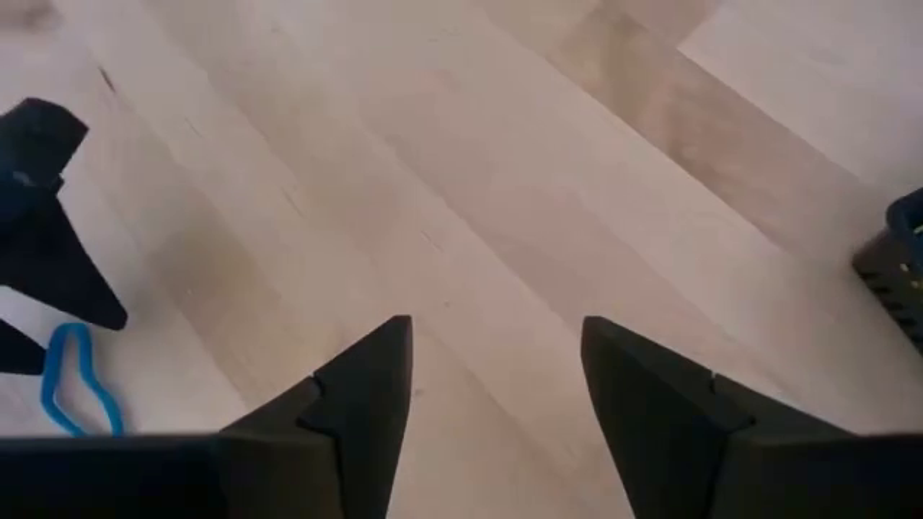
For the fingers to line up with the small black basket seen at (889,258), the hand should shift 15 cm to the right.
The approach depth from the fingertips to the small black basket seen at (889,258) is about 7 cm.
